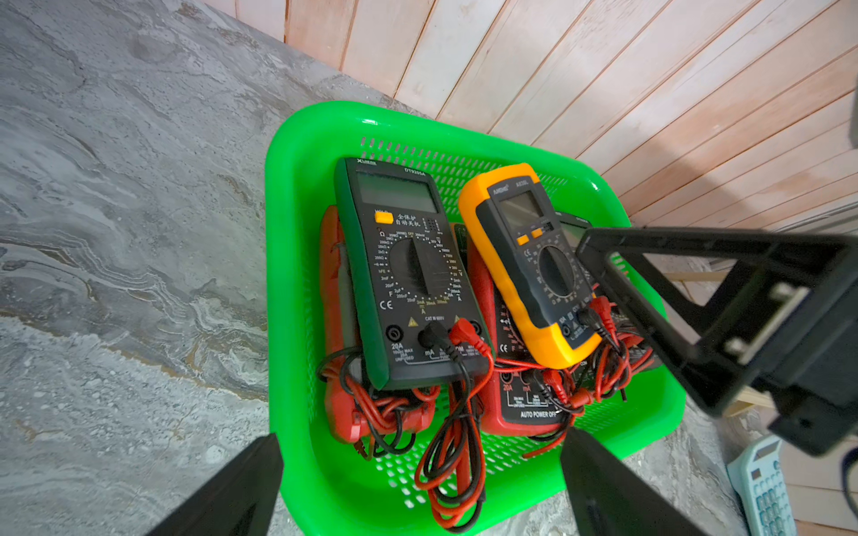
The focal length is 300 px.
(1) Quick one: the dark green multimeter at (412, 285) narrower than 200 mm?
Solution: yes
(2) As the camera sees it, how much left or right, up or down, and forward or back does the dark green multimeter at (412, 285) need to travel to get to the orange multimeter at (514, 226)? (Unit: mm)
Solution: right 70 mm; up 38 mm; forward 22 mm
